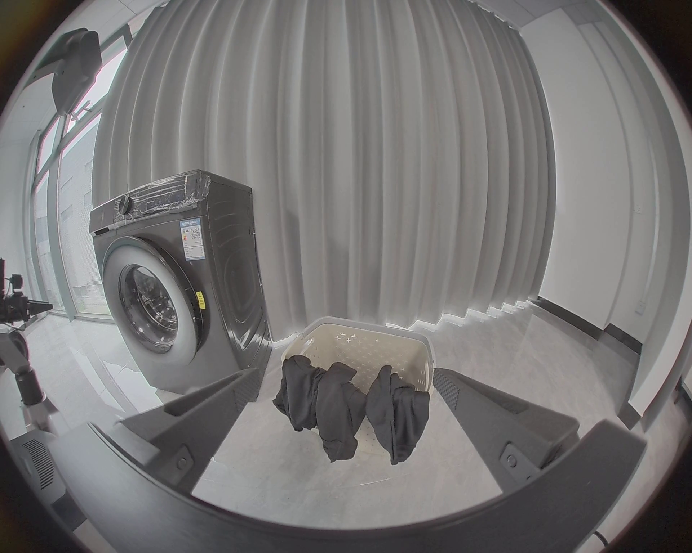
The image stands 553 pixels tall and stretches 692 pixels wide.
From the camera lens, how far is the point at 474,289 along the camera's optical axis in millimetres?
1173

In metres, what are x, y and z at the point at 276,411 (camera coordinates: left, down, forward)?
(0.274, 0.533, 0.613)

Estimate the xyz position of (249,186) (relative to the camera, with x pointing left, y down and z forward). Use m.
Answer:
(0.438, -0.410, 0.750)

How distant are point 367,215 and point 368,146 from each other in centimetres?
35.0

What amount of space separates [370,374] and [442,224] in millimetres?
859

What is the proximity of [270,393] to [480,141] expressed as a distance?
173.2cm

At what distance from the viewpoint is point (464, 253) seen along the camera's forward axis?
1.067 meters

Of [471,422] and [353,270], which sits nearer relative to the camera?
[471,422]

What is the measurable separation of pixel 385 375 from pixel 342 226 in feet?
2.266

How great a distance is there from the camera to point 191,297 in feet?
1.439

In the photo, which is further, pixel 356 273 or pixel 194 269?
pixel 356 273

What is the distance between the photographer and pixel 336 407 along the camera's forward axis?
13.73 inches

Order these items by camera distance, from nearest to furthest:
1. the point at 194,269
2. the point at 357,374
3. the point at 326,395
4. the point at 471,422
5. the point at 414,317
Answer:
the point at 471,422
the point at 326,395
the point at 194,269
the point at 357,374
the point at 414,317

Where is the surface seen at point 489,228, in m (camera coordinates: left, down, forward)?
(-0.943, -0.314, 1.021)

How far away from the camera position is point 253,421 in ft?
1.830

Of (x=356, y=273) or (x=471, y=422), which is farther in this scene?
(x=356, y=273)

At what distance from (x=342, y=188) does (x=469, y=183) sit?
2.546ft

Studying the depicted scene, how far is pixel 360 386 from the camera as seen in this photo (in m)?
0.686

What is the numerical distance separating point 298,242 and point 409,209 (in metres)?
0.591

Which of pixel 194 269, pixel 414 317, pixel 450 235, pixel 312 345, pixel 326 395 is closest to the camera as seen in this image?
pixel 326 395

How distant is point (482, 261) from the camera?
110.2 cm

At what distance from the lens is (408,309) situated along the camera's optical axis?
1095mm

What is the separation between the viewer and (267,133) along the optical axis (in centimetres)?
70.1
